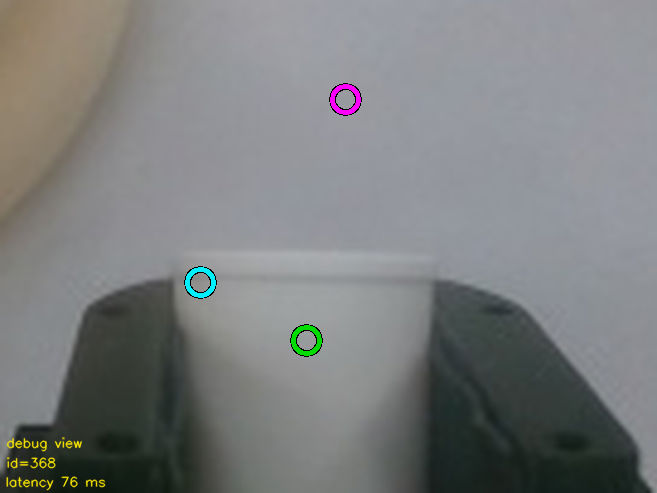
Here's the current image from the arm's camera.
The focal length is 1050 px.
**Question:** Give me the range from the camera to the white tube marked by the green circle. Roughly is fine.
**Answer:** 9 cm

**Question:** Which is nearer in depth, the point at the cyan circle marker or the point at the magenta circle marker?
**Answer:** The point at the cyan circle marker

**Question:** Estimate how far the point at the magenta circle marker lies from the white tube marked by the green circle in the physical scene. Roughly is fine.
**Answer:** 6 cm

